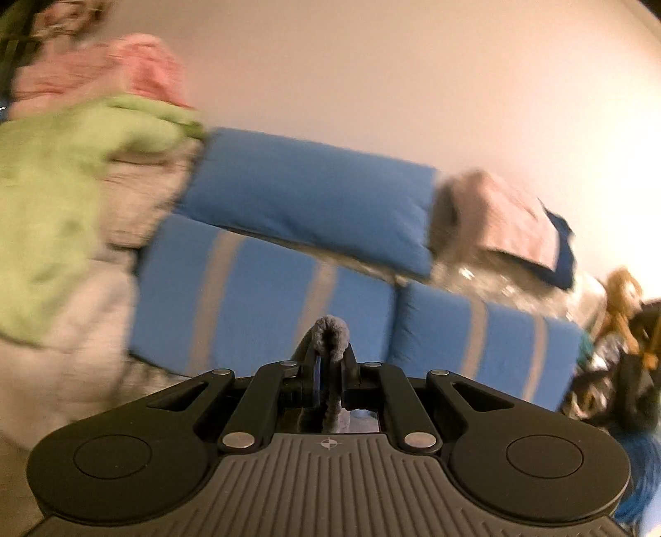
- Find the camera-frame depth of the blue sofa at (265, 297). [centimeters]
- Approximately 60.3 centimeters.
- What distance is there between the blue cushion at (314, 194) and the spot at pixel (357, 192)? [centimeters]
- The distance is about 9.9 centimeters.
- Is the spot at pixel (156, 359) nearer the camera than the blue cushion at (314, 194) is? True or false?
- true
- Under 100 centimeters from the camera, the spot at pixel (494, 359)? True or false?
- true
